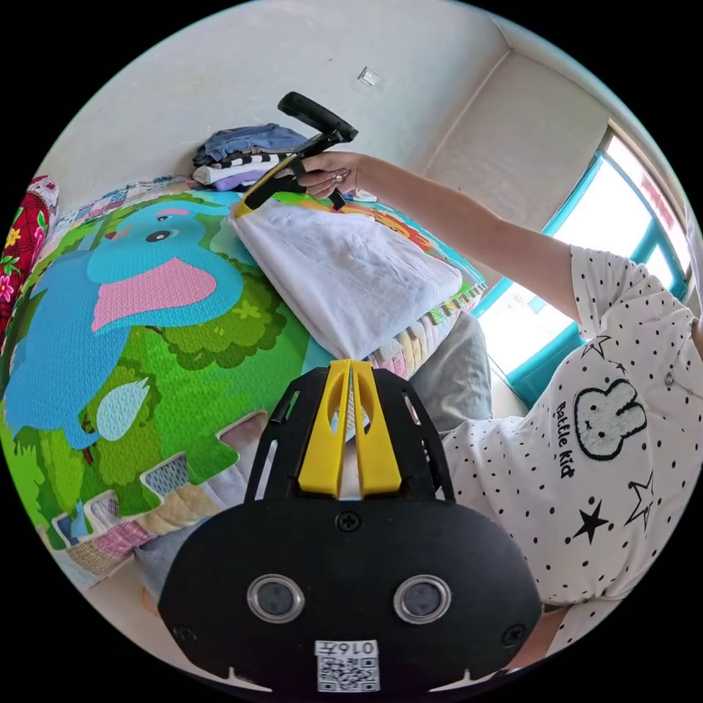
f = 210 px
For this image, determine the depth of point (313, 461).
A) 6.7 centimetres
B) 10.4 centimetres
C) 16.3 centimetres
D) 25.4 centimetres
A
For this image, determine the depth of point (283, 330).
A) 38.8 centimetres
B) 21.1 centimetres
B
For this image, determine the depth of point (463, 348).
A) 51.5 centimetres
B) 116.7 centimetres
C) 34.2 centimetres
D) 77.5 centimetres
A
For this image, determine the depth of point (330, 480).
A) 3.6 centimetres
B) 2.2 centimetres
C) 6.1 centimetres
C
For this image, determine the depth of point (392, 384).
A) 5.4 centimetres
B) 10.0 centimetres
B
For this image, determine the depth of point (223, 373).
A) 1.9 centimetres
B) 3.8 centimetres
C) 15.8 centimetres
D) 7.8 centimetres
C
